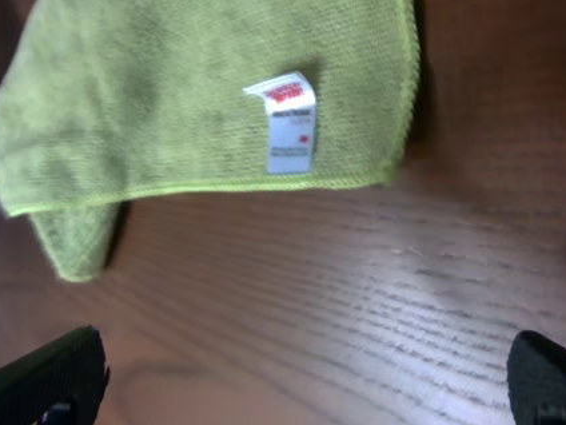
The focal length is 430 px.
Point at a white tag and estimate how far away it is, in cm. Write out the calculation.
Position in the image: (286, 92)
Opposite edges: (275, 77), (302, 172)
Span in the image = sqrt((302 - 275)^2 + (172 - 77)^2) = 99 px
Actual span ≈ 3.3 cm
Distance = focal length * actual span / span in the image = 430 * 3.3 / 99 = 14.3 cm
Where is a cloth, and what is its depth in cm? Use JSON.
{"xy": [126, 120], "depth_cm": 20.2}
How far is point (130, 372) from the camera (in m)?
0.249
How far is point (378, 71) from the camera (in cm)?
13.1
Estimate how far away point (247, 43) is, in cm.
15.8
